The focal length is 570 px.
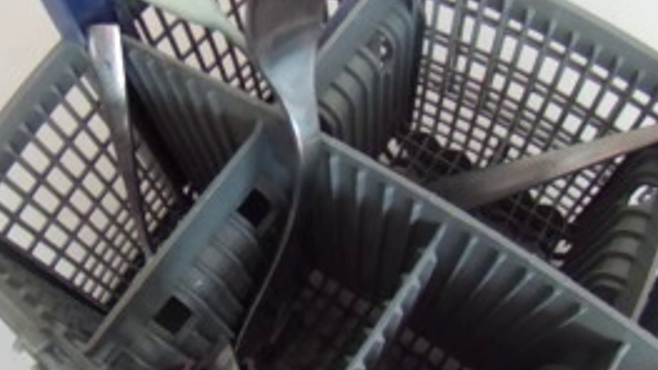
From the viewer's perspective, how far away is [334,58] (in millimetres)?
157

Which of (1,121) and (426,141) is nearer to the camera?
(1,121)

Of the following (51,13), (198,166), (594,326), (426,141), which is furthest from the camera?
(426,141)

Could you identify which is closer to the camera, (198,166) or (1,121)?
(1,121)

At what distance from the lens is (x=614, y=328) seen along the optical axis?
109 millimetres

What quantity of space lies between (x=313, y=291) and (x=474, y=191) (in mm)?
81

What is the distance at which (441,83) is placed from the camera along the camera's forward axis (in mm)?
201

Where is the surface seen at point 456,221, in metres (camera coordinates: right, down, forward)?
(0.027, 0.007, 0.118)

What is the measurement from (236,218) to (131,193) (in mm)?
43

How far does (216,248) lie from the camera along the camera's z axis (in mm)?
142

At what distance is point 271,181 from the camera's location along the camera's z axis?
14.9cm

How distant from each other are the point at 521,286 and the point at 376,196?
0.039 metres

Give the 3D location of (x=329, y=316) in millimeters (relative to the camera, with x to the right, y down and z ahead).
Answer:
(1, 51, 218)

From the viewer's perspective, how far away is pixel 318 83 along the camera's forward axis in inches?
6.13

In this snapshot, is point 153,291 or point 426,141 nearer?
point 153,291

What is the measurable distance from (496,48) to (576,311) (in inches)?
3.48

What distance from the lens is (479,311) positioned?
0.469ft

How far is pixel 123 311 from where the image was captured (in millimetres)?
121

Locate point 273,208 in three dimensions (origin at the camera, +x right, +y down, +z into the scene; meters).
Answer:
(-0.015, 0.006, 0.153)

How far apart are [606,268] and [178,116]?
126 mm

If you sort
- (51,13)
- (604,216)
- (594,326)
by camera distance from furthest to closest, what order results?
(604,216) > (51,13) > (594,326)

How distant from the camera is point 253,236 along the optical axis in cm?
15.0
